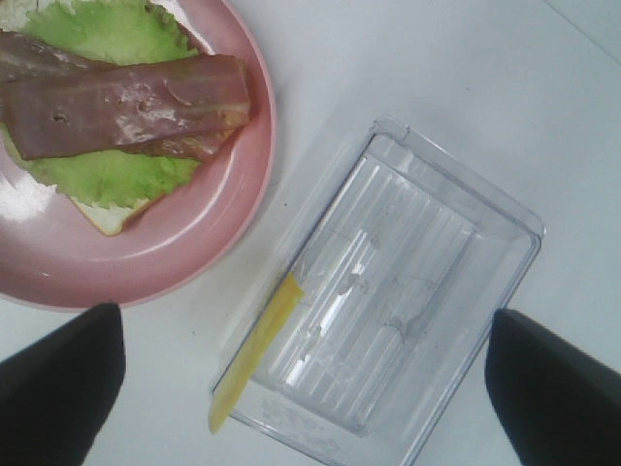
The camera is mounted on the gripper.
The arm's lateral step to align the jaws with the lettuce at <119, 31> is 10.0 cm left.
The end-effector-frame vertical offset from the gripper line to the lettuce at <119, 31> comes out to 7.1 cm up.
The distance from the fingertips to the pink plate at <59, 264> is 22.4 cm.
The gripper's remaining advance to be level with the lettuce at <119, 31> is 18.6 cm.
